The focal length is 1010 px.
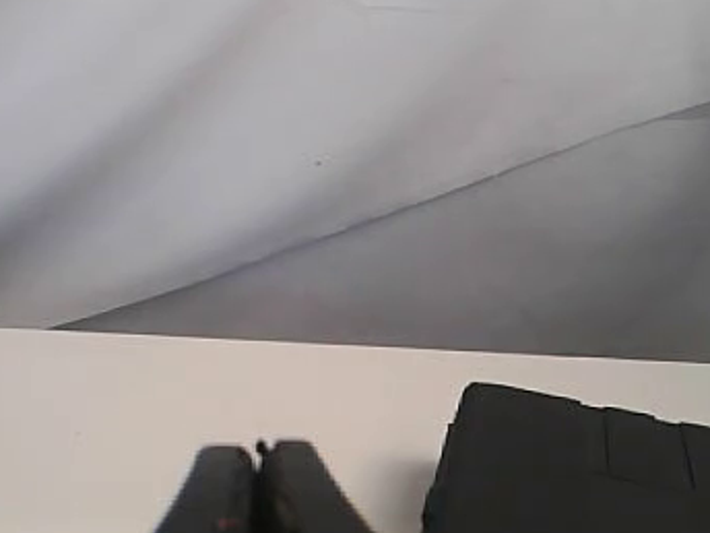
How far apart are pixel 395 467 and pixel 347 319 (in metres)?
0.452

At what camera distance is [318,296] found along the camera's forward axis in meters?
1.009

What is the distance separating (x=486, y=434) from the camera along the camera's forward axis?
0.509 m

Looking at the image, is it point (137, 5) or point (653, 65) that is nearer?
point (137, 5)

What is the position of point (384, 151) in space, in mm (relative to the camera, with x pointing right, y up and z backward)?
(27, 108, -964)

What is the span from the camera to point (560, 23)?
0.951 m

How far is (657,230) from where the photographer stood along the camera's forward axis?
104.9 cm

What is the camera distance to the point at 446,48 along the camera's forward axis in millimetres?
939

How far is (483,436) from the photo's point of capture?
1.671 ft

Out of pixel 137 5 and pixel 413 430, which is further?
pixel 137 5

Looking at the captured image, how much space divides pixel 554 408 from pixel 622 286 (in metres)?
0.547

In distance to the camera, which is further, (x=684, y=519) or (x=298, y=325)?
(x=298, y=325)

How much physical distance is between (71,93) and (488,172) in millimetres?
398

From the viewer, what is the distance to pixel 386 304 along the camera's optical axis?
1.029 m

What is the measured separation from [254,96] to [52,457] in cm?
46.4

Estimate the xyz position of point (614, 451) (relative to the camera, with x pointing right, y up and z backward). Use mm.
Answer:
(125, -90, -512)

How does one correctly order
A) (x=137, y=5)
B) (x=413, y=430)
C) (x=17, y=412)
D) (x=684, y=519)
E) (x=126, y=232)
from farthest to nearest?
(x=126, y=232) > (x=137, y=5) > (x=413, y=430) > (x=17, y=412) > (x=684, y=519)

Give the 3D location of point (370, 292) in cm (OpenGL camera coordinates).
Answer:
(1.5, -2.6, -102.0)

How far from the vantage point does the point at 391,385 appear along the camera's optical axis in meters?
0.677

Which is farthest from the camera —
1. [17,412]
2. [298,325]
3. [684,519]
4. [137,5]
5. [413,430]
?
[298,325]

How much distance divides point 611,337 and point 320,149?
1.231 ft

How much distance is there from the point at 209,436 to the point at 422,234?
18.44 inches

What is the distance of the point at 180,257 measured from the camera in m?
0.960
